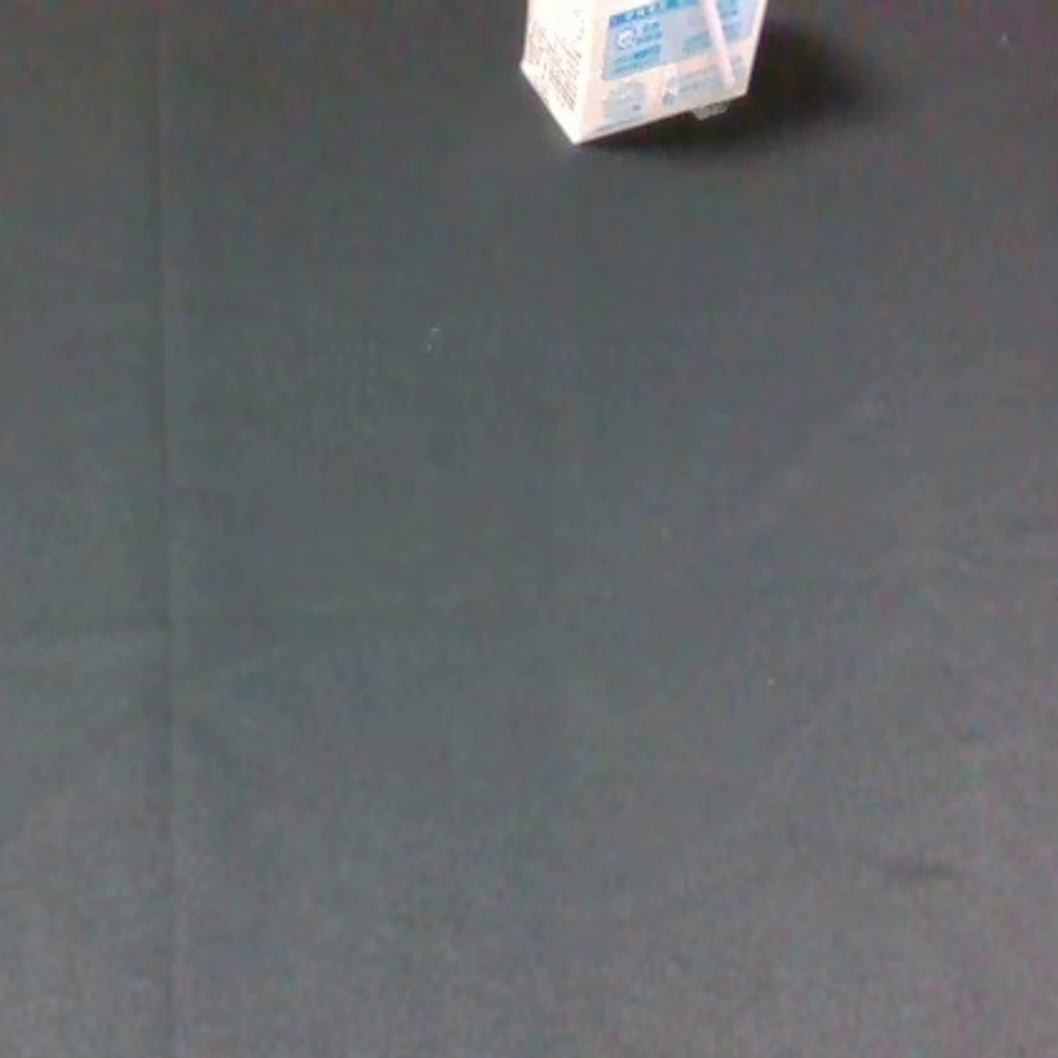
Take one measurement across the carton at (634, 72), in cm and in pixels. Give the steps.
Physical span ≈ 7.3 cm
Endpoints: (522, 72), (750, 72)
Span in the image = 750 - 522 = 228 px
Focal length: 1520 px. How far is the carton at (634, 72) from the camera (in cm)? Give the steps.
Depth = focal length · physical span / span in the image = 1520 · 7.3 / 228 = 48.7 cm
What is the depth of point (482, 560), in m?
0.419
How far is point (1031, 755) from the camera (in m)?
0.387
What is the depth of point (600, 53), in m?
0.465
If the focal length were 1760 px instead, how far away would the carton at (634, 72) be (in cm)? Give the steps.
Depth = focal length · physical span / span in the image = 1760 · 7.3 / 228 = 56.4 cm
